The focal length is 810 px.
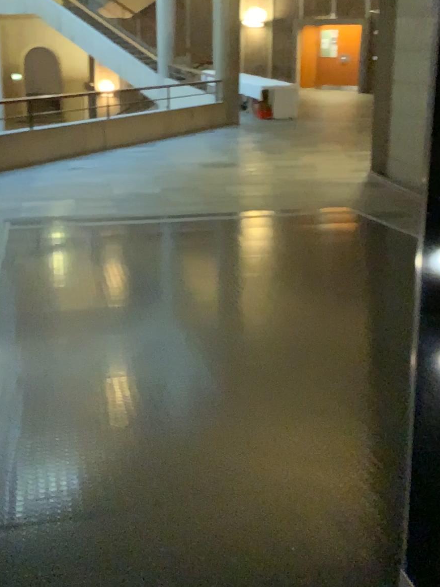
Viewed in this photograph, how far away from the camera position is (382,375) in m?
3.67

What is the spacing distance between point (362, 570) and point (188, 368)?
1.67 metres

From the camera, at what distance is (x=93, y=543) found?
2.49 meters

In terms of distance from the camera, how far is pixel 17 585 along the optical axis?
230 cm

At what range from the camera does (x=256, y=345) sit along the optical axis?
13.2 feet

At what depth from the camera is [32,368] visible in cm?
394

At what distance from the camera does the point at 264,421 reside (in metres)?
3.30

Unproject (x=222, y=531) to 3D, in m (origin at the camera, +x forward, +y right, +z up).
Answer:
(2.54, 0.01, -0.72)

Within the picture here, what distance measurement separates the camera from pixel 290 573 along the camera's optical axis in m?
2.32

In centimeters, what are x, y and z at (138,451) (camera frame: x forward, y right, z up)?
(306, -30, -58)

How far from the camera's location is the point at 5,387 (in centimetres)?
372

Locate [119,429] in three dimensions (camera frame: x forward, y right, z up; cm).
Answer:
(325, -39, -53)

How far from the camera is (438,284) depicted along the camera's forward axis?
1.82 m
